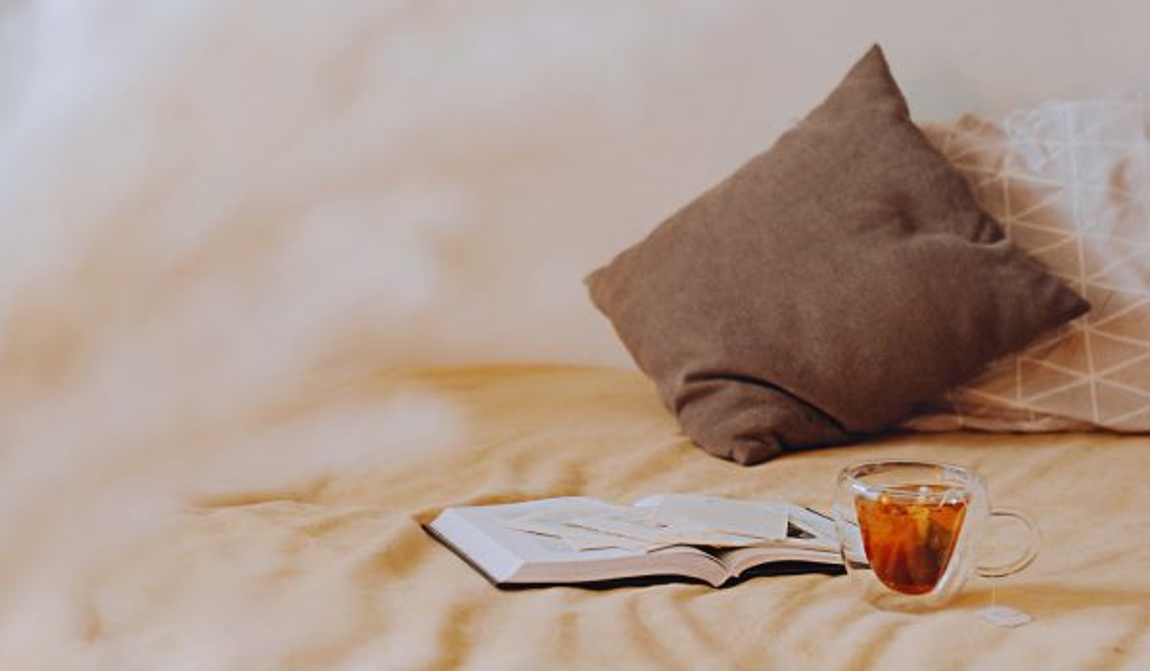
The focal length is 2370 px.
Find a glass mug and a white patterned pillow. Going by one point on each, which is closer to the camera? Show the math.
Glass mug: pixel (919, 532), depth ≈ 151.7 cm
White patterned pillow: pixel (1083, 246), depth ≈ 219.4 cm
Depths: 151.7 < 219.4
Closer: glass mug
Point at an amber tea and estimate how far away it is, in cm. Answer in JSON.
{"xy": [911, 533], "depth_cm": 151.8}
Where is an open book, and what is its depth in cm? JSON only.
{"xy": [629, 560], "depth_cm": 163.2}
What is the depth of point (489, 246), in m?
2.781
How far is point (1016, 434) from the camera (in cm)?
218.0
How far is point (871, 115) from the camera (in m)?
2.313
